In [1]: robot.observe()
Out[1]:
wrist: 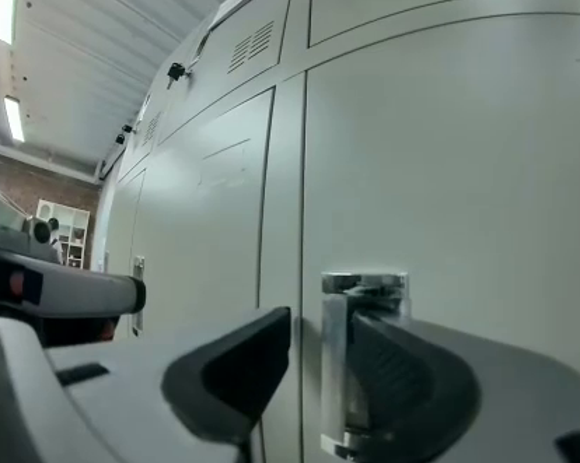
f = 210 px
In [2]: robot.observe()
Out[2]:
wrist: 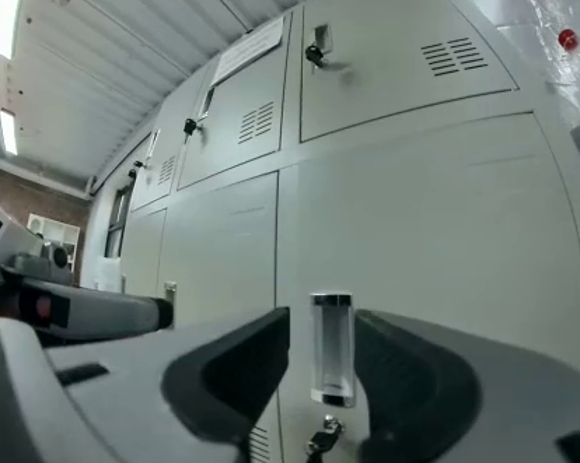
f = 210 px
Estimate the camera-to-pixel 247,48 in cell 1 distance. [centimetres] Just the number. 19.6
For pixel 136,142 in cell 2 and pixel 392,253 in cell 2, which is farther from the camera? pixel 136,142 in cell 2
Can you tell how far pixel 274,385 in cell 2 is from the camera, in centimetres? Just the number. 8.8
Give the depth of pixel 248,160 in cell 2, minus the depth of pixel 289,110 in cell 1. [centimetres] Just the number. 15.5
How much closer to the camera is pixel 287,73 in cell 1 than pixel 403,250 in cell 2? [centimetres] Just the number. 2.6
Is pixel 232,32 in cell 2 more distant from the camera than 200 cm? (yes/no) no
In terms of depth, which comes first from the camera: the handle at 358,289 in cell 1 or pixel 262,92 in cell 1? handle at 358,289 in cell 1
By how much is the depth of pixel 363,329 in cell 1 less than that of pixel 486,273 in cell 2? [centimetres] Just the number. 4.0
